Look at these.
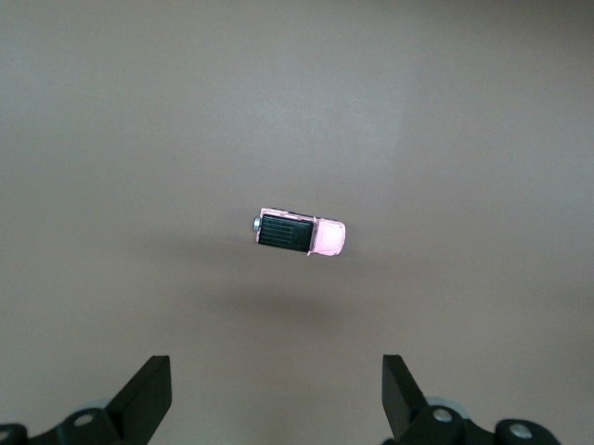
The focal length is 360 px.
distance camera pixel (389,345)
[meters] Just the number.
0.565
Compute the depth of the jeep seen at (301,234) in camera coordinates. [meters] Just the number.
0.495
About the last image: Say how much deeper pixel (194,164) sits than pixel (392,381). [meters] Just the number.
0.392
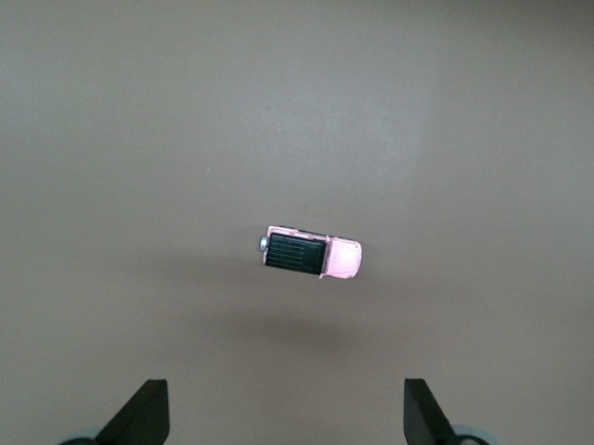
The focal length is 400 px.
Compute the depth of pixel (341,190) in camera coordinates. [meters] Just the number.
0.534
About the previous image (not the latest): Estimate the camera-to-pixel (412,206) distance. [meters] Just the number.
0.535
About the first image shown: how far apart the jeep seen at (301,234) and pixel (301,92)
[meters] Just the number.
0.202
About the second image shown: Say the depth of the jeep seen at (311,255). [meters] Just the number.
0.496
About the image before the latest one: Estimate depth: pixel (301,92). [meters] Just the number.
0.510
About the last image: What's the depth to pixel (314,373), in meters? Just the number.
0.557
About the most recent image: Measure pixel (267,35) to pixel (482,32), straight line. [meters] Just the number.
0.277
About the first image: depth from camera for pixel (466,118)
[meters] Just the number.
0.516
